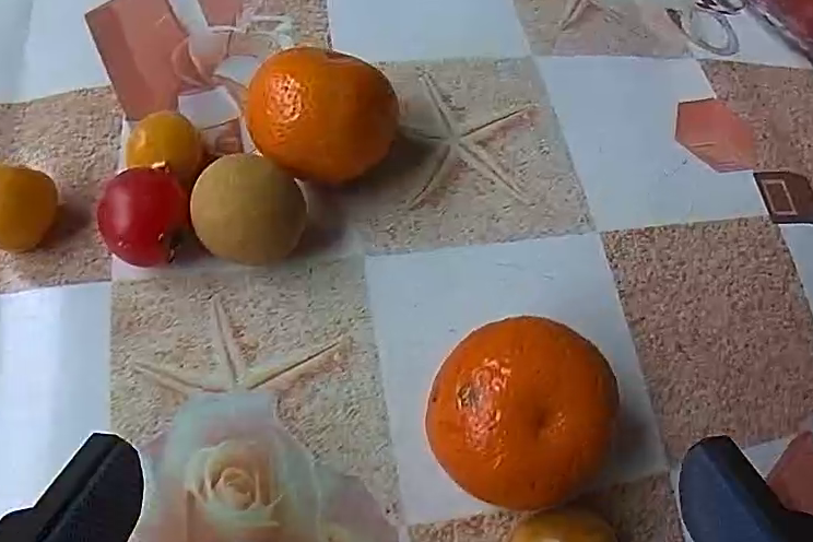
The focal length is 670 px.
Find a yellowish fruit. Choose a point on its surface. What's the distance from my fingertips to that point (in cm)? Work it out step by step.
Where the fingertips would meet: at (408, 425), depth ≈ 13.1 cm
Yellowish fruit: at (248, 209), depth ≈ 14.7 cm
Forward = object depth − fingertip depth = 14.7 − 13.1 = 1.6 cm
Right of the fingertips ≈ -3.6 cm
Down from the fingertips ≈ -4.4 cm
Straight-line distance = √(forward² + right² + down²) = √(1.6² + (-3.6)² + (-4.4)²) = 5.9 cm
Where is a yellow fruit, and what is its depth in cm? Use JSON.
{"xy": [11, 199], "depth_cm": 14.4}
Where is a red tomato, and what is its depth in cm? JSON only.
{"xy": [144, 209], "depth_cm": 14.6}
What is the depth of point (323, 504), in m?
0.137
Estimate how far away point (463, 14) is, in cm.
21.5
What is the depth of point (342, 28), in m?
0.206
